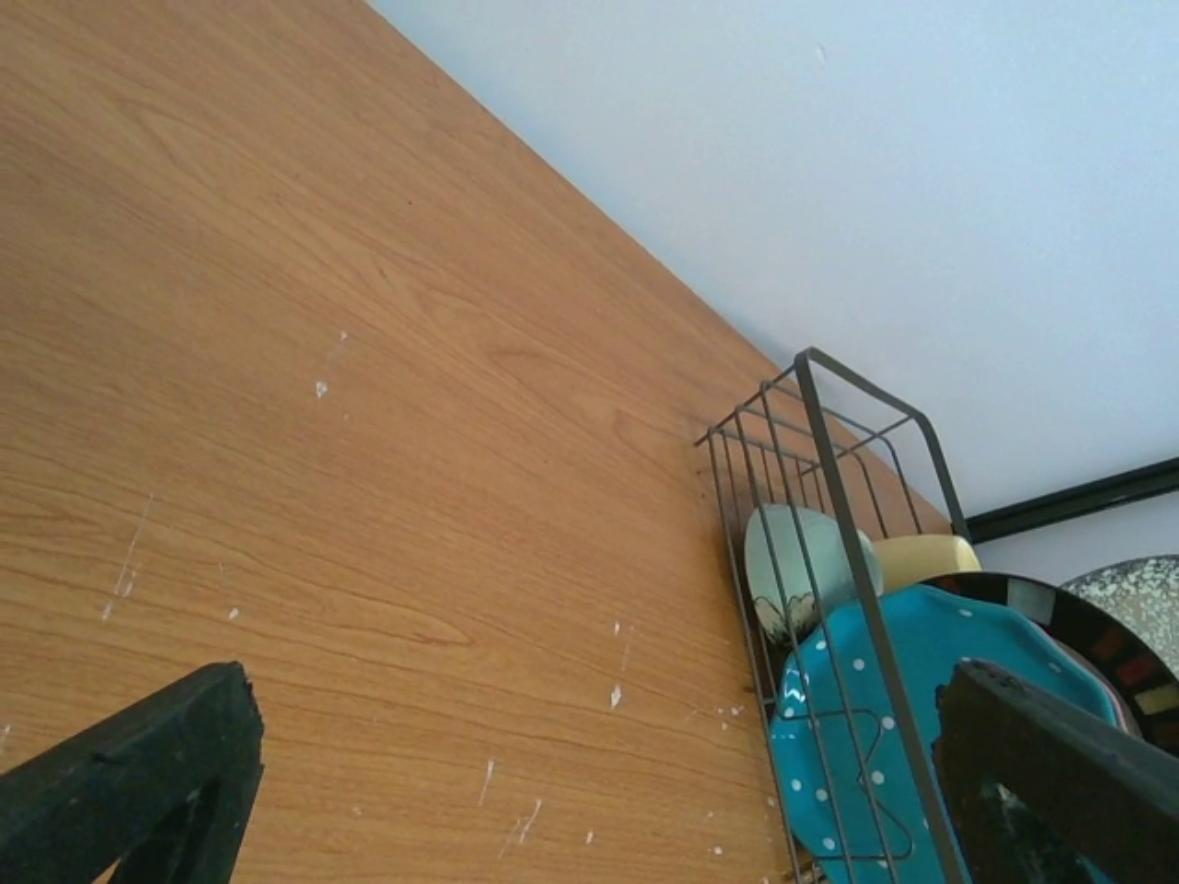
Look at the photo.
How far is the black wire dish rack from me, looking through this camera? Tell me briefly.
Estimated at 17.6in.
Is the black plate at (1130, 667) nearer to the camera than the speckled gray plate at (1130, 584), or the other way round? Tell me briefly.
Closer: the black plate
